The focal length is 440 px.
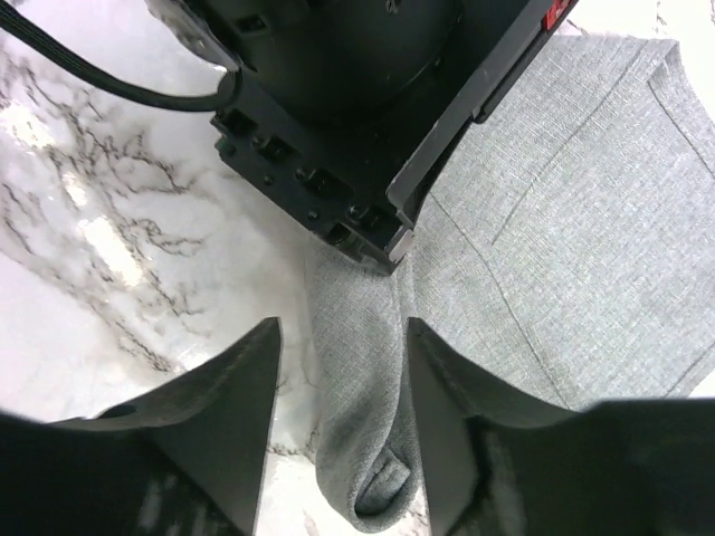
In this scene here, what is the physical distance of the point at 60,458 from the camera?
0.045m

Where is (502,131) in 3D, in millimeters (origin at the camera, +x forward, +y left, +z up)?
(218, -71, 69)

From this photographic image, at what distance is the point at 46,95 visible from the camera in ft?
0.588

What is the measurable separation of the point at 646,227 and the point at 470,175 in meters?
0.112

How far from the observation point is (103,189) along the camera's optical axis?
7.40 inches

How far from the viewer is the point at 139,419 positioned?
68 millimetres

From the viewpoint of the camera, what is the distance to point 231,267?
0.666 feet

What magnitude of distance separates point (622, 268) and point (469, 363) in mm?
193

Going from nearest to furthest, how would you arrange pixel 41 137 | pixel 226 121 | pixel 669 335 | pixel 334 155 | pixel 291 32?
pixel 291 32, pixel 334 155, pixel 226 121, pixel 41 137, pixel 669 335

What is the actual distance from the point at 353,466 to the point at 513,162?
0.535 ft

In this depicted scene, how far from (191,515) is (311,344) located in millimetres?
145

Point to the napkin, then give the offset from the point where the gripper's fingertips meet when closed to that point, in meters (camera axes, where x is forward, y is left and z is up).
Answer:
(363, 391), offset (0.046, -0.007, -0.034)

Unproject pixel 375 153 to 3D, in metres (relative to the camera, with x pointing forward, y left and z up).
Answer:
(0.108, -0.004, 0.029)

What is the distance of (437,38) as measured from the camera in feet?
0.326

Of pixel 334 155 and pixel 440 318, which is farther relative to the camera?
pixel 440 318

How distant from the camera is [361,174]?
10.9cm

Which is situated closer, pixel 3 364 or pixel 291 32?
pixel 291 32

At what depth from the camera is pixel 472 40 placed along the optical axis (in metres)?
0.102
